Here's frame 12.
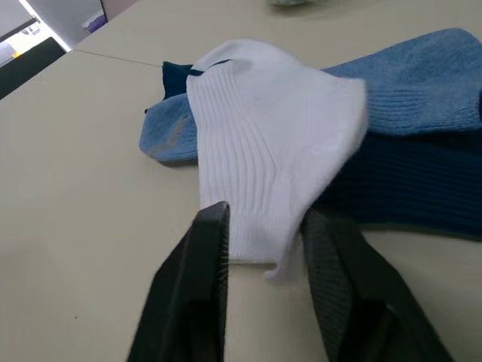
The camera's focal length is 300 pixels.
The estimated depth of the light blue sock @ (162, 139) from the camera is twenty centimetres.
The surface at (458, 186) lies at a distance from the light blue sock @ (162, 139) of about sixteen centimetres.
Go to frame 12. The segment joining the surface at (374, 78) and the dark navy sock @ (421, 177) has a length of seven centimetres.
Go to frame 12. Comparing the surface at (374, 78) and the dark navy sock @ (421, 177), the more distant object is the surface at (374, 78).
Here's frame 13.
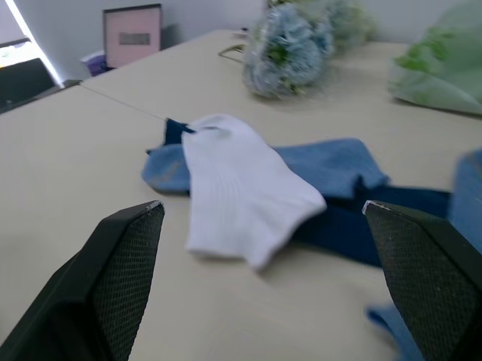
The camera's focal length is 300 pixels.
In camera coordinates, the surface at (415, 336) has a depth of seven centimetres.
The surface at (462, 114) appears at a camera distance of thirty centimetres.
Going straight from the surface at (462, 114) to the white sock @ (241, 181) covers twenty-five centimetres.
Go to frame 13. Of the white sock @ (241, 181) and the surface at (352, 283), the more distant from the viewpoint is the white sock @ (241, 181).
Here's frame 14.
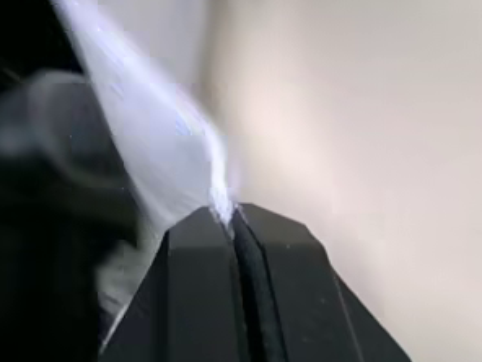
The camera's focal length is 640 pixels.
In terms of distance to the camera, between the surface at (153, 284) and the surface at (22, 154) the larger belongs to the surface at (22, 154).
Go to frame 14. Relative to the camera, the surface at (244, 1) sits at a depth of twenty-two centimetres.
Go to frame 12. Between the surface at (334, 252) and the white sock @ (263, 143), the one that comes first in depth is the surface at (334, 252).
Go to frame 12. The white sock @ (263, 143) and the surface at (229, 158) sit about two centimetres from each other.
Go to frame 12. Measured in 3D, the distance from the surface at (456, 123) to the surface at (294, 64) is ten centimetres.
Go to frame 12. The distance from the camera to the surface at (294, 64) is eighteen centimetres.
